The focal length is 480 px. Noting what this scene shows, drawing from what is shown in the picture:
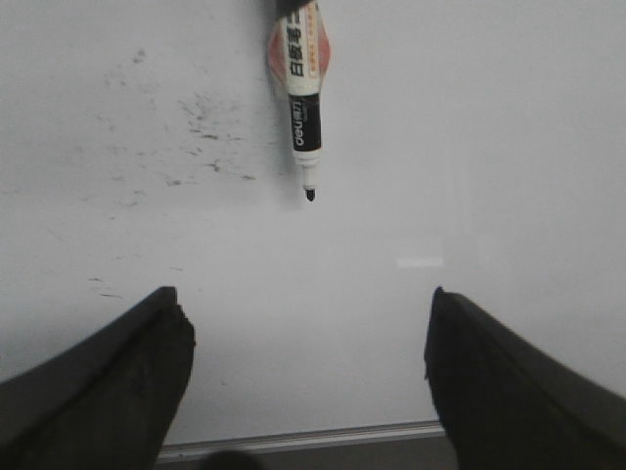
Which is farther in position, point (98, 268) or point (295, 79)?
point (98, 268)

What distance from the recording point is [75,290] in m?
0.288

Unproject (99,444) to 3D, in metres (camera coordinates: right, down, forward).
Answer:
(-0.033, 0.035, 0.074)

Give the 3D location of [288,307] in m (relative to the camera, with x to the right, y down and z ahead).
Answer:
(-0.017, 0.061, 0.309)

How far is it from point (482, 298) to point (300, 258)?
127mm

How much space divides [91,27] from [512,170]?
232 millimetres

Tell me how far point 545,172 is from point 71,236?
0.897ft

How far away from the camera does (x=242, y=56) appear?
9.25 inches

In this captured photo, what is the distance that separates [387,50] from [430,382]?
0.572ft

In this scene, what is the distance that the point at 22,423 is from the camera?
2.41 inches

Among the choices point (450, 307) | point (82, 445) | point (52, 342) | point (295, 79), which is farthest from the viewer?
point (52, 342)

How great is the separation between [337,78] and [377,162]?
0.051 meters

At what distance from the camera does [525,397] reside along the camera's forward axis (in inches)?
3.03

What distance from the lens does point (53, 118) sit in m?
0.241

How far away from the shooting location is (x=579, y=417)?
0.067m

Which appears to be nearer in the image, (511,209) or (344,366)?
(511,209)

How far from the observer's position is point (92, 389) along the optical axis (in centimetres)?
7.2

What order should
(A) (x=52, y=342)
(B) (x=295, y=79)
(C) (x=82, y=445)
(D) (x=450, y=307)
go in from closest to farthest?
(C) (x=82, y=445) < (D) (x=450, y=307) < (B) (x=295, y=79) < (A) (x=52, y=342)

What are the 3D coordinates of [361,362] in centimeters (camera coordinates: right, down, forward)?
(3.3, 10.5, 33.9)

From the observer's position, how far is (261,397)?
0.344 meters

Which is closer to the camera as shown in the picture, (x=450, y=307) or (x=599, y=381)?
(x=450, y=307)

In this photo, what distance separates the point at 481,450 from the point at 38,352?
0.301 metres

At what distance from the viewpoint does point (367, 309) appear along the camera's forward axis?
1.036 feet
